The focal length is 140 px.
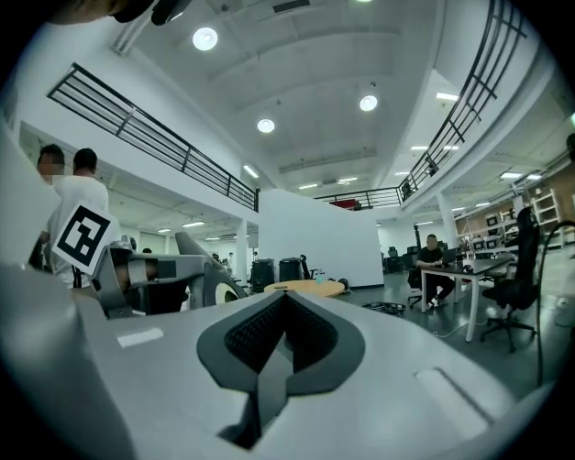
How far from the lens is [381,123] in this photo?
10.315 feet

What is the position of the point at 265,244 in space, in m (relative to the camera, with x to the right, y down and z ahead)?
(-0.643, 0.417, 4.010)

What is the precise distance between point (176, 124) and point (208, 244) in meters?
5.275

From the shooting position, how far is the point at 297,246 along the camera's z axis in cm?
374.6

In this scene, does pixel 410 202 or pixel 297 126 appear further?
pixel 297 126

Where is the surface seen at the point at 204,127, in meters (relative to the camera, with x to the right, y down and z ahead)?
(-2.595, -3.171, 3.345)

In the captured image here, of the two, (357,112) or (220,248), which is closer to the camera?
(357,112)

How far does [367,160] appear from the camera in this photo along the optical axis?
490.1 cm

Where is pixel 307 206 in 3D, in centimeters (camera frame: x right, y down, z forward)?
(57.4, -66.6, 387.4)

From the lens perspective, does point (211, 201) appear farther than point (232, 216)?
No

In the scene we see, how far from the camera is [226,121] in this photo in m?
3.425

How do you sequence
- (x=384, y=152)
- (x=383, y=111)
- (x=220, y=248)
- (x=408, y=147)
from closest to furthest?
(x=383, y=111)
(x=408, y=147)
(x=384, y=152)
(x=220, y=248)

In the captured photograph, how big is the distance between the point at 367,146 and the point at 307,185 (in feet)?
11.206

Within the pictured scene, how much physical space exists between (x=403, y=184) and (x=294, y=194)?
12.582 feet

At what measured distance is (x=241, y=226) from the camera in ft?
12.411

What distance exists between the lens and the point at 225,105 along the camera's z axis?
291.9cm

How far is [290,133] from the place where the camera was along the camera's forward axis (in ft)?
13.136

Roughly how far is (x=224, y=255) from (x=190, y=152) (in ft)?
14.507

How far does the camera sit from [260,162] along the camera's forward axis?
5.043 meters

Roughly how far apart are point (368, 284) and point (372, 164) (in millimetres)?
4902

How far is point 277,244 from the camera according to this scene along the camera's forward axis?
3.907 meters

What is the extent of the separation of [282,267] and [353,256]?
6.002 ft

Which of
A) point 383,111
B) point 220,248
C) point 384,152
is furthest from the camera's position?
point 220,248
